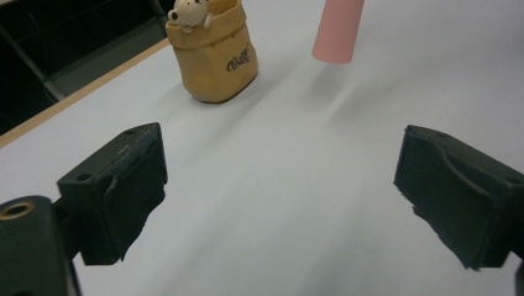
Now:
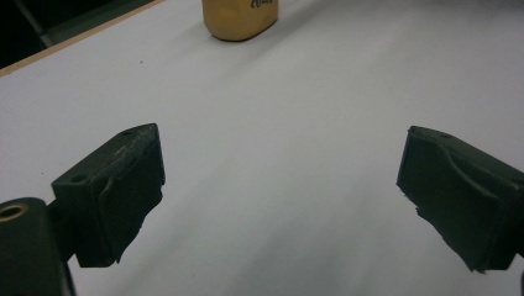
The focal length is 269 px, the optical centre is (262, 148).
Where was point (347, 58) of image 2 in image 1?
[328, 119]
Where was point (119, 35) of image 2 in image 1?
[105, 98]
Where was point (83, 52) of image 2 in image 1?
[70, 120]
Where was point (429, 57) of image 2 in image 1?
[411, 114]
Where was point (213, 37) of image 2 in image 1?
[194, 99]
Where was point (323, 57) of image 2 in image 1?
[303, 118]
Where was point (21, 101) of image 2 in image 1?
[7, 183]
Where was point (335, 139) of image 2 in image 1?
[315, 226]
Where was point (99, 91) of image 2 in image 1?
hidden
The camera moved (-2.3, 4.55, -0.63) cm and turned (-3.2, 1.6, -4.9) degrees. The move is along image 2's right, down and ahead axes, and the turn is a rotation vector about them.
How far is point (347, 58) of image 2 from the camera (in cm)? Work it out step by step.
Same point in image 1: (328, 119)
Lens distortion: small
With the camera's turn undone = (328, 119) rotated by (3.2, -1.6, 4.9) degrees = (323, 109)
Disparity in y = 109 - 58 = 51 px
Pixels from centre = 109 - 148 = -39 px
Depth = (focal length × move down - pixels from centre × move ahead) / disparity = (269 × 4.55 - (-39) × (-0.63)) / 51 = (1223.95 - 24.57) / 51 = 1199.38 / 51 = 23.5 cm
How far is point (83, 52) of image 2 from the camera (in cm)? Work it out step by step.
Same point in image 1: (70, 120)
Lens distortion: small
With the camera's turn undone = (70, 120) rotated by (3.2, -1.6, 4.9) degrees = (60, 87)
Disparity in y = 87 - 52 = 35 px
Pixels from centre = 87 - 148 = -61 px
Depth = (focal length × move down - pixels from centre × move ahead) / disparity = (269 × 4.55 - (-61) × (-0.63)) / 35 = (1223.95 - 38.43) / 35 = 1185.52 / 35 = 33.9 cm
